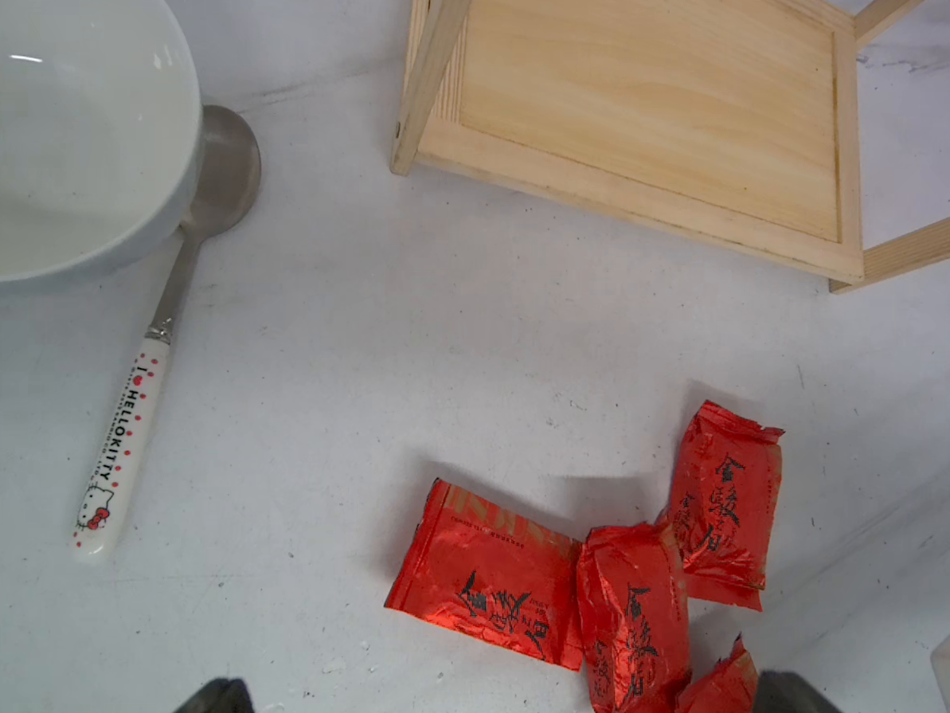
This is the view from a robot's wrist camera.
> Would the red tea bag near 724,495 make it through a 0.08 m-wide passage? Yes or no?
yes
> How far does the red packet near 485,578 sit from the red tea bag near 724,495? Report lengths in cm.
13 cm
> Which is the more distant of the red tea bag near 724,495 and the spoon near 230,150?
the red tea bag
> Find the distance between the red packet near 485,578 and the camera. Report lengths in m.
0.23 m
